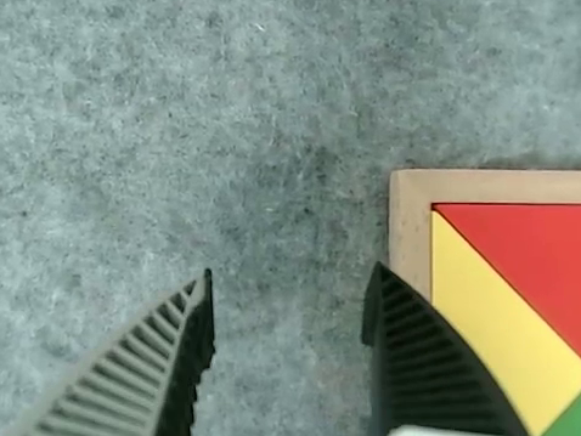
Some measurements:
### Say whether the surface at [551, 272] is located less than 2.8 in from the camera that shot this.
no

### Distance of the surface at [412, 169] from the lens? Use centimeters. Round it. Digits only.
16

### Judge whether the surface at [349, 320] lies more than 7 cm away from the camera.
yes

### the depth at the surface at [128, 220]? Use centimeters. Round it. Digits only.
15

